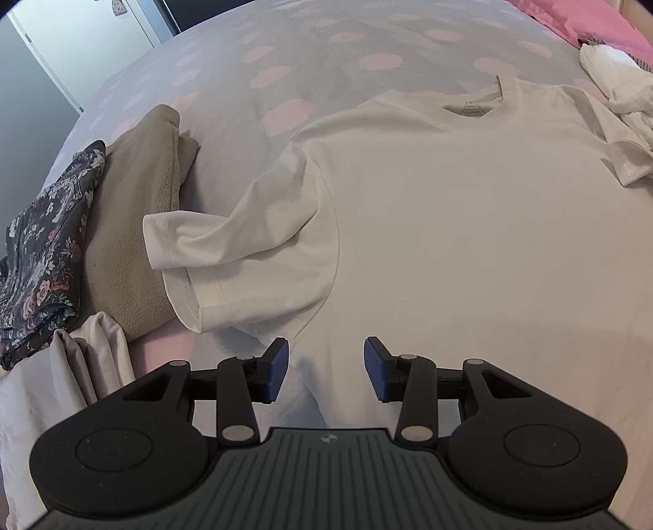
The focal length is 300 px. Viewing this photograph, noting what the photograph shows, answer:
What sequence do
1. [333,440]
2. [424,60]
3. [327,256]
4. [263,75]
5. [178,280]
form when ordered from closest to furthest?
[333,440] < [178,280] < [327,256] < [424,60] < [263,75]

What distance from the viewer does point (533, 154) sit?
249 mm

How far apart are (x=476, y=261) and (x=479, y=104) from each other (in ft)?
0.721

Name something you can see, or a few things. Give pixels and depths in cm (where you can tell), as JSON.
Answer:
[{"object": "dark floral garment", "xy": [45, 245]}, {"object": "spotted bedspread", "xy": [286, 65], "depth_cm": 42.5}, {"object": "pale folded cloth", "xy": [69, 367]}, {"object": "folded tan garment", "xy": [135, 212], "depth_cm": 23.3}]

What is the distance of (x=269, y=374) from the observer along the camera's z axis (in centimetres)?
10.3

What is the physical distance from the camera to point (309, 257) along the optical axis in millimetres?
245

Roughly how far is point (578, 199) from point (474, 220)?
0.129 meters

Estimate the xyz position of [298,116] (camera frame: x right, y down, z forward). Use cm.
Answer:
(-3.5, -19.6, 34.1)

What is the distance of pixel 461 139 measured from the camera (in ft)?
0.897

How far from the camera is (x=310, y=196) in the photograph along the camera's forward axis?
27.5 cm

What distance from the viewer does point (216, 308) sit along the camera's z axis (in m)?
0.182

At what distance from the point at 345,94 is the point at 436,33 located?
0.299m

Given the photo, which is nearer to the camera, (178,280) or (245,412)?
(245,412)

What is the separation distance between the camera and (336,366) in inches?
8.01

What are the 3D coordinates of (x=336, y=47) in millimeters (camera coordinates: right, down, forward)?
(18, -403, 430)

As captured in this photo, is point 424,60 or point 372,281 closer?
point 372,281

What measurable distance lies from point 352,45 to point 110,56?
2084 mm

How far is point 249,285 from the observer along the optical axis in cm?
21.7
